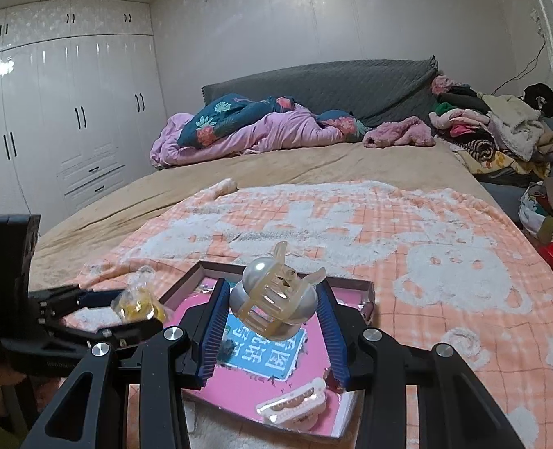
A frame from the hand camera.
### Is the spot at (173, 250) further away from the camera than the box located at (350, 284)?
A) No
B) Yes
B) Yes

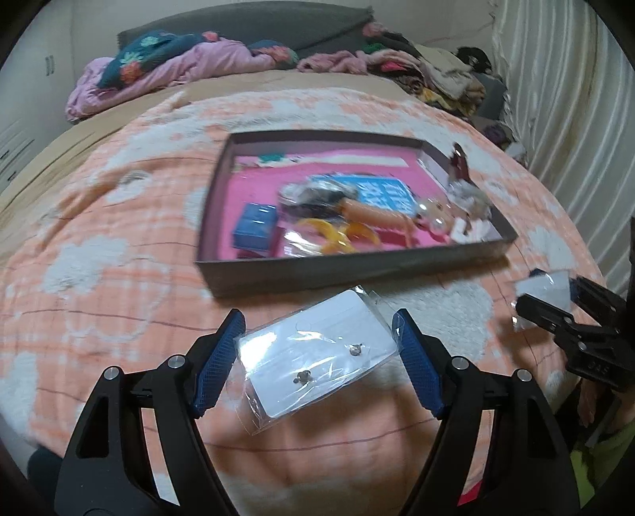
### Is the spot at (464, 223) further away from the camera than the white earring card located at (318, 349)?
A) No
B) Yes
B) Yes

